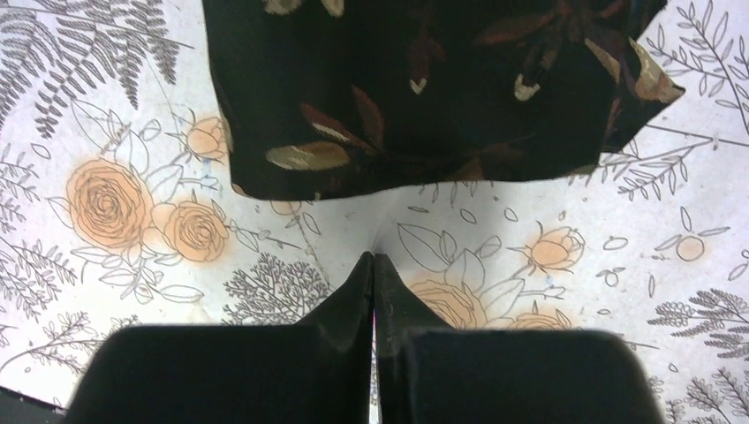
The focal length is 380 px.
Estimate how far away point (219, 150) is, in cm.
15.0
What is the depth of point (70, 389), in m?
0.188
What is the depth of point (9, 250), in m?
0.174
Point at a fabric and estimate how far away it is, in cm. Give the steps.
Position in the image: (389, 93)
Edges: (219, 100), (674, 100)
Span in the image = 674 − 219 = 455 px
True span ≈ 16.1 cm
Distance = focal length × true span ÷ span in the image = 380 × 16.1 ÷ 455 = 13.4 cm
